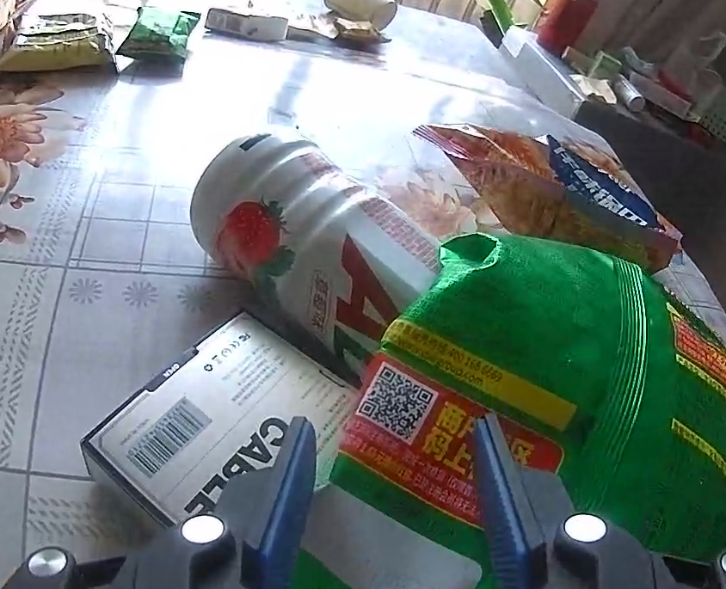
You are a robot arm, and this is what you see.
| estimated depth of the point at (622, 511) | 11.2 centimetres |
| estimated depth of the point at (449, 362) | 12.7 centimetres |
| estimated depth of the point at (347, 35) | 57.9 centimetres |
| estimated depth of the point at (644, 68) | 96.5 centimetres |
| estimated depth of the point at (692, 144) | 93.2 centimetres |
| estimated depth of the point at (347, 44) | 57.1 centimetres |
